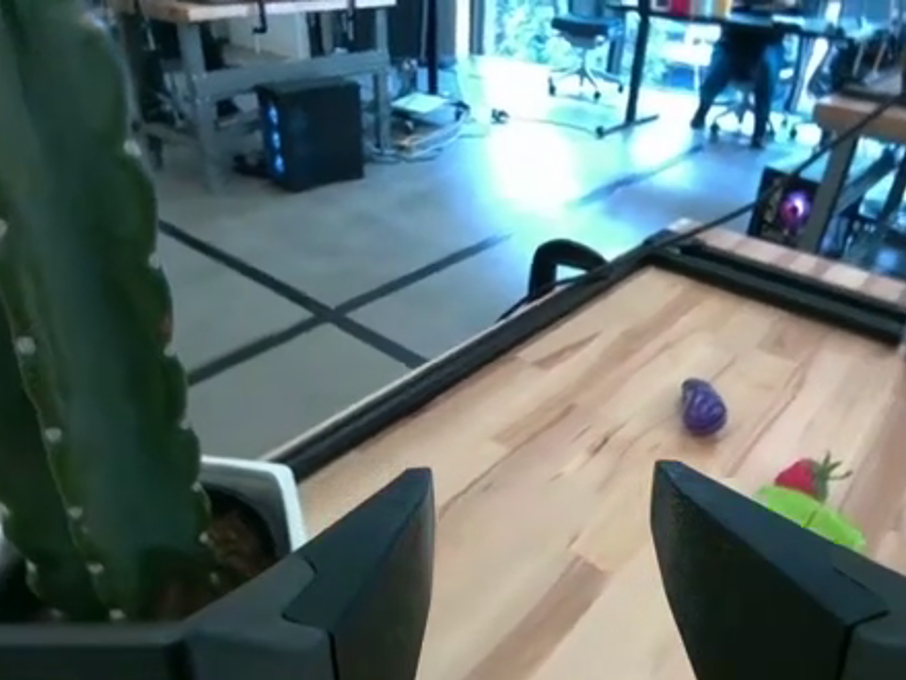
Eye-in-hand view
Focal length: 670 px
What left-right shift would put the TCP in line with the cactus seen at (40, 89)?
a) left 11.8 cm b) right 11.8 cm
a
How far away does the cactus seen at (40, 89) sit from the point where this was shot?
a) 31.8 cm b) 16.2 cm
b
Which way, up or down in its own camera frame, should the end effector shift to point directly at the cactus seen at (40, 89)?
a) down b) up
b
